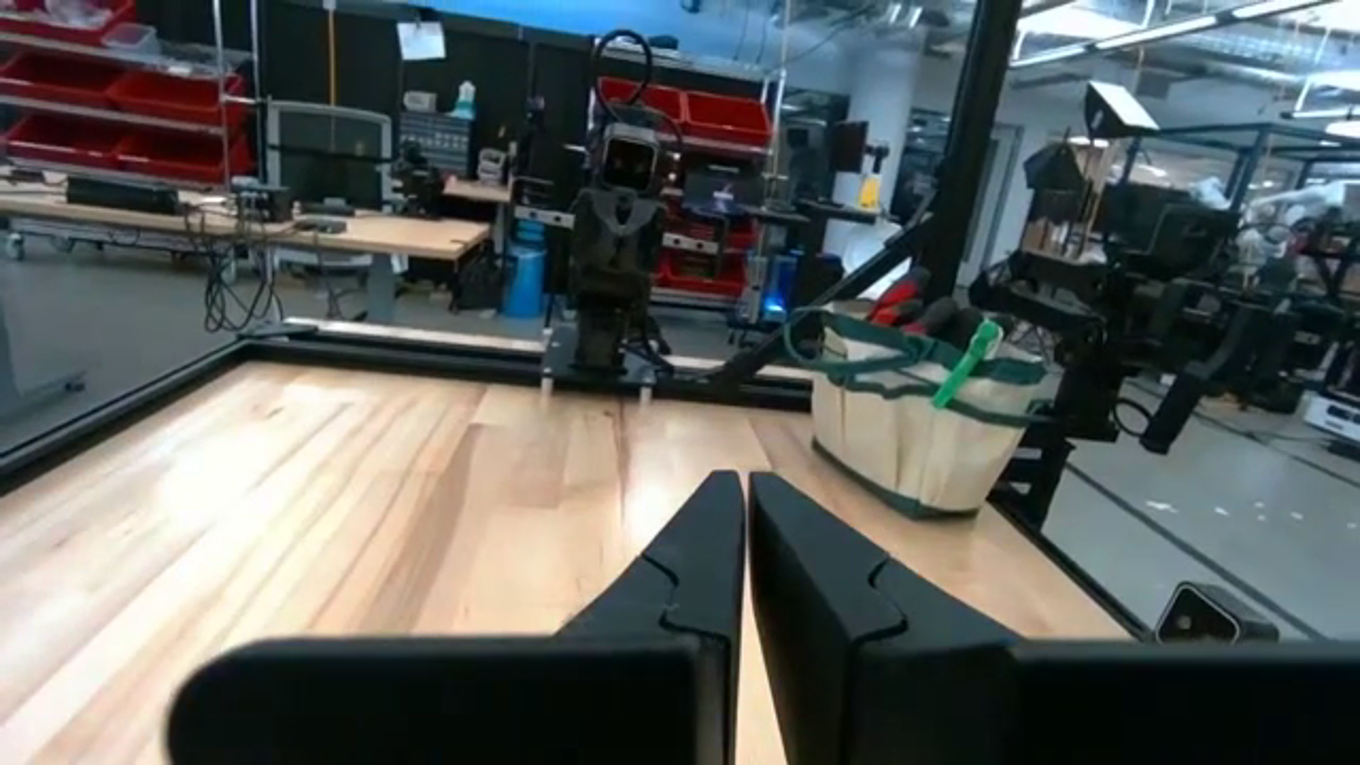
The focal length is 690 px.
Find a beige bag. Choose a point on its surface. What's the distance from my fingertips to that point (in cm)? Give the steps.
Where the fingertips would meet: pixel (749, 508), depth ≈ 11.0 cm
Beige bag: pixel (923, 453), depth ≈ 55.6 cm
Ahead = object depth − fingertip depth = 55.6 − 11.0 = 44.6 cm
Right of the fingertips ≈ 18.2 cm
Down from the fingertips ≈ 3.4 cm
Distance = √(ahead² + right² + down²) = √(44.6² + 18.2² + 3.4²) = 48.3 cm
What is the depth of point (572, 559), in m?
0.45
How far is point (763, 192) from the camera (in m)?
4.56
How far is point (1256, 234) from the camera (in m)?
4.78
